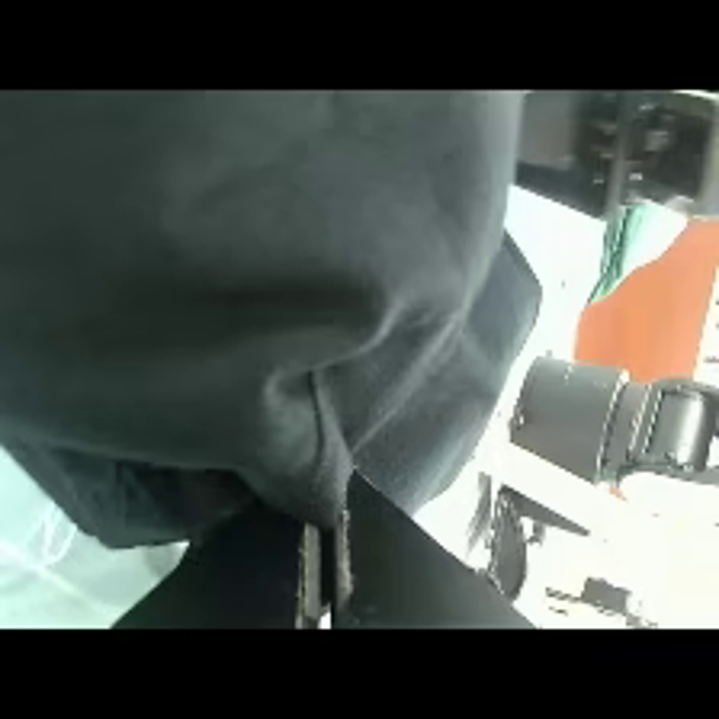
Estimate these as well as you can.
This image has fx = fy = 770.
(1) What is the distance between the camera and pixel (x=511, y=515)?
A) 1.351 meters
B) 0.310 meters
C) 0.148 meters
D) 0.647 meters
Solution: D
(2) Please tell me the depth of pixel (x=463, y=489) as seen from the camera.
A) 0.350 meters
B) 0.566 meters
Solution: B
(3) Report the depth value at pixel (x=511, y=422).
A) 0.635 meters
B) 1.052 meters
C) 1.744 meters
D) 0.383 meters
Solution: A
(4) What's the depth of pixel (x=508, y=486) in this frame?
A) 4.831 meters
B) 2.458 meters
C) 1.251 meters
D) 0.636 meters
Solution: D
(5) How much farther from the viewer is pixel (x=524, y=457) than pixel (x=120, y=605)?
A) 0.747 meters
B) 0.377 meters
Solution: B
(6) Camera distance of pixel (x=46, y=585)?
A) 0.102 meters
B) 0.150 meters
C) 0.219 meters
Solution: C
